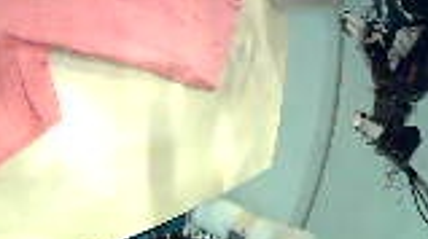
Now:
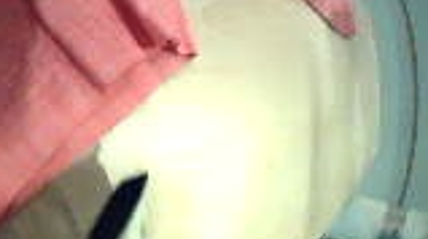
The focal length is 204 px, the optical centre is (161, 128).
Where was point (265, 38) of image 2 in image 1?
[106, 104]
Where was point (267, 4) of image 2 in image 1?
[114, 85]
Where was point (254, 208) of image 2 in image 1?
[94, 180]
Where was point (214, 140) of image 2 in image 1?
[70, 148]
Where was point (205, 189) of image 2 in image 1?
[65, 166]
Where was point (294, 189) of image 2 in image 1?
[128, 177]
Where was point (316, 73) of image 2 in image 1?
[153, 117]
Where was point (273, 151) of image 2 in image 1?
[106, 156]
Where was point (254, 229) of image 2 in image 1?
[96, 191]
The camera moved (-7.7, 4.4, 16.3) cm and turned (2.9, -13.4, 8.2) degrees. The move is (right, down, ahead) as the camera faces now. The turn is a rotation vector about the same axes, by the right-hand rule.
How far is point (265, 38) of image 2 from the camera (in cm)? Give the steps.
Match in image 1: (106, 104)
Lens distortion: too large to triangulate
Estimated depth ≈ 11.1 cm
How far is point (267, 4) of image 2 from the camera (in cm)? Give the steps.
Match in image 1: (114, 85)
Lens distortion: too large to triangulate
Estimated depth ≈ 11.2 cm
